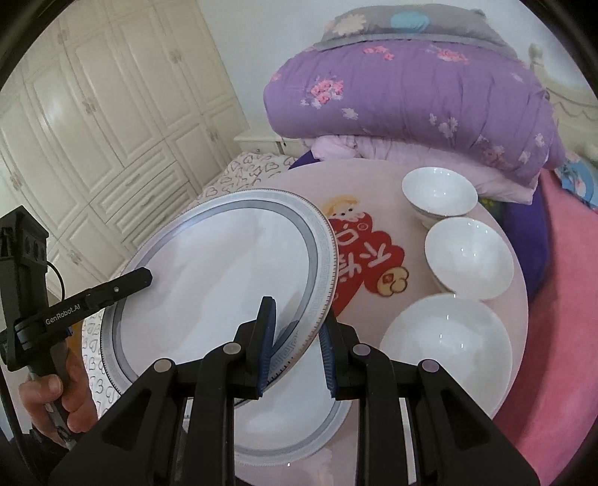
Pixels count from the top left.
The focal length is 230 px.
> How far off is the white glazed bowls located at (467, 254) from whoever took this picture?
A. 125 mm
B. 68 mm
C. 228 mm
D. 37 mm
C. 228 mm
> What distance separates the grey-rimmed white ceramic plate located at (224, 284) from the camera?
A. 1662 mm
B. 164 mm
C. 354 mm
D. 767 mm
B. 164 mm
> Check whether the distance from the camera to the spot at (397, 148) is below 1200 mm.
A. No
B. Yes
B. Yes
